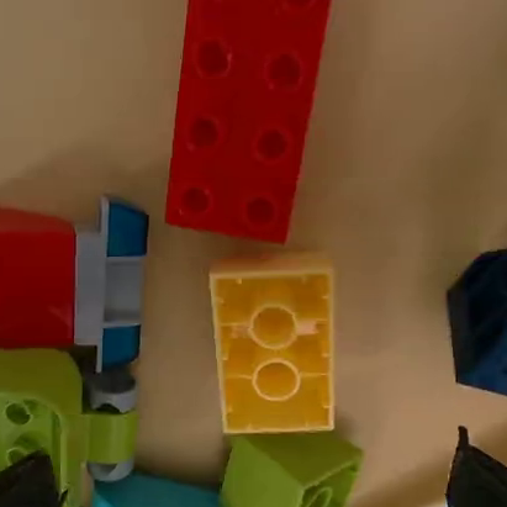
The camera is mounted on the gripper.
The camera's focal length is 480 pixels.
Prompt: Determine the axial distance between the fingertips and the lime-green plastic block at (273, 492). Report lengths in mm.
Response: 33

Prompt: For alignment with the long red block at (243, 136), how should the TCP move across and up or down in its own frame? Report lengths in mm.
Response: left 2, then up 57

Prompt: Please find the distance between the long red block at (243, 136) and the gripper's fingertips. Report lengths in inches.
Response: 3.0

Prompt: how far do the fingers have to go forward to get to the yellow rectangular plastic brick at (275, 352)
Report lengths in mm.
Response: 43

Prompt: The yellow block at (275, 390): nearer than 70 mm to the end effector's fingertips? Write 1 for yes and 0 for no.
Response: 1

